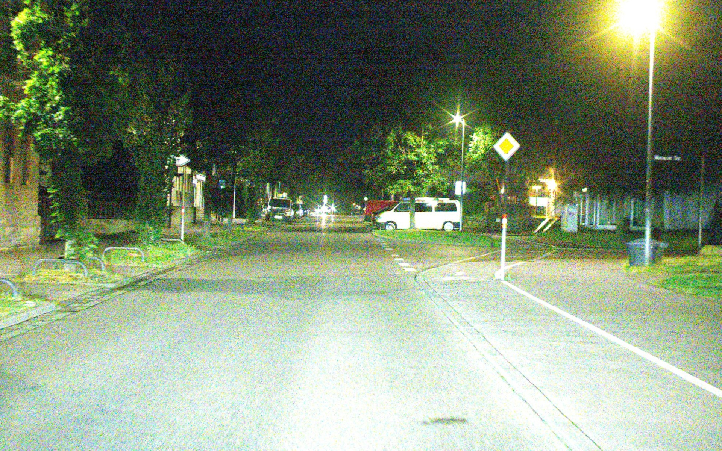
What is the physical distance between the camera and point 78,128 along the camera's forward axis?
23808 mm

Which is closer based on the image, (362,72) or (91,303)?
(91,303)

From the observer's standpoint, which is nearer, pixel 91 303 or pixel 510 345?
pixel 510 345

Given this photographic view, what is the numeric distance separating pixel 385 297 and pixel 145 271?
26.6 feet

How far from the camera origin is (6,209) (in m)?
33.6

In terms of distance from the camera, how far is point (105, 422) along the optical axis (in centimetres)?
908

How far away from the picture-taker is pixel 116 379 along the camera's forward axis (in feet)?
37.1

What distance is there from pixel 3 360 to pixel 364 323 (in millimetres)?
5528

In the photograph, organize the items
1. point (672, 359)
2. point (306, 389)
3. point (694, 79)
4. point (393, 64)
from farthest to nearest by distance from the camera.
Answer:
point (393, 64)
point (694, 79)
point (672, 359)
point (306, 389)

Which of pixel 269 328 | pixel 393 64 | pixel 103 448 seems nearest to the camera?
pixel 103 448

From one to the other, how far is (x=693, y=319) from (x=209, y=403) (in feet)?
31.3

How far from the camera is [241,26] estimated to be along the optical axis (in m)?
47.4

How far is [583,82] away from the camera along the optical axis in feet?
166

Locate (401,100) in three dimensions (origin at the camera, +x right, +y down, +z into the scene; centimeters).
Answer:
(233, -643, 6938)

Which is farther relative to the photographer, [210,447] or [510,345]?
[510,345]

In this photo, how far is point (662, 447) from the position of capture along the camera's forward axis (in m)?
8.20

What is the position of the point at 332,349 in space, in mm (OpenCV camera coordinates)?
(-276, 1358, 13685)

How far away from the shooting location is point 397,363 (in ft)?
41.3

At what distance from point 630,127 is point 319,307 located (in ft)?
110

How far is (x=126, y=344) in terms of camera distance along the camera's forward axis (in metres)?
14.0

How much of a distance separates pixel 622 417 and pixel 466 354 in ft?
13.9

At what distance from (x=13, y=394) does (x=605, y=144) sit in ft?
155

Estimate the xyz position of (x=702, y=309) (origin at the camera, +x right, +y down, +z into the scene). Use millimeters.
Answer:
(5159, 1328, 19328)
